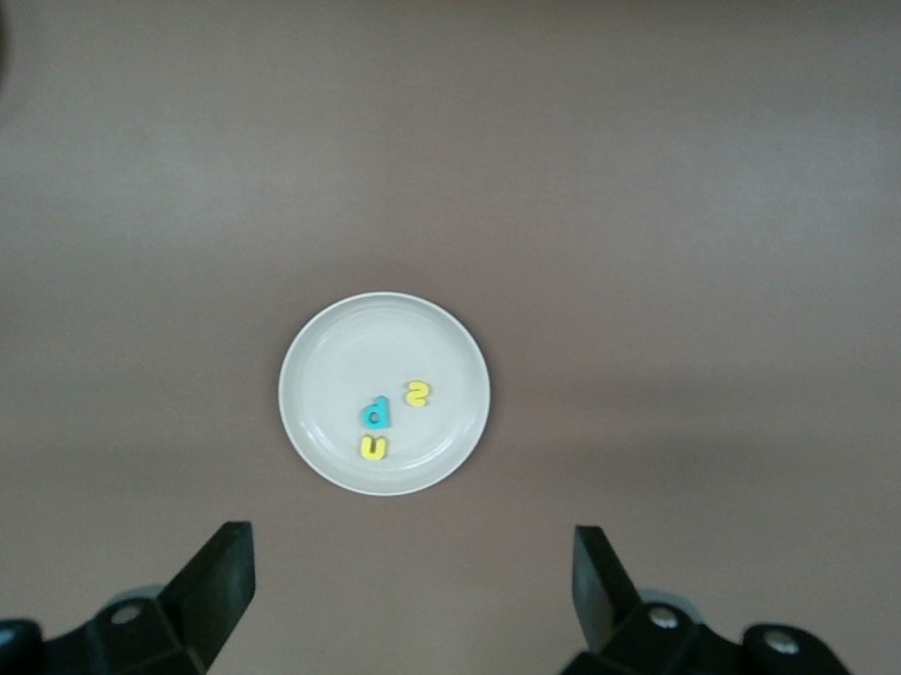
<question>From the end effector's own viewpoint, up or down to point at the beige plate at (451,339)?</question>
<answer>up</answer>
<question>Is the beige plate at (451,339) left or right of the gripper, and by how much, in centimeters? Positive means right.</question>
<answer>1.1</answer>
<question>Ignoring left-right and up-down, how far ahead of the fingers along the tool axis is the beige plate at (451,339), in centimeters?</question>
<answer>36.1</answer>
